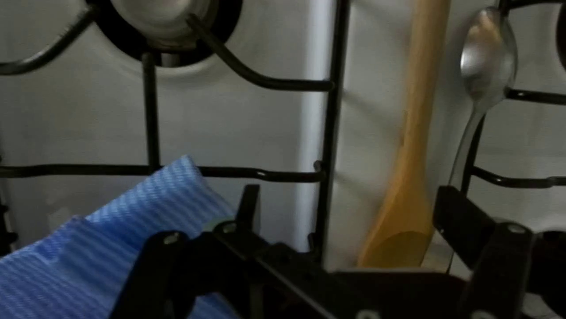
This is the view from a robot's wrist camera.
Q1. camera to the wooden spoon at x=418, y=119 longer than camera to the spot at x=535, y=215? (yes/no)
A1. No

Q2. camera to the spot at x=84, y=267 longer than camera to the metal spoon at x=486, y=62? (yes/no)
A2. No

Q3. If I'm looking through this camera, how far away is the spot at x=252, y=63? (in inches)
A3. Approximately 9.1 in

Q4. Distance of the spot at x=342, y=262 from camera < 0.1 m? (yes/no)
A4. No

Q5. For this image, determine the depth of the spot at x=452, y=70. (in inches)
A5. Approximately 8.8 in

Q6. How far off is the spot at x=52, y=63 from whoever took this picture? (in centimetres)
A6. Approximately 21.9 cm

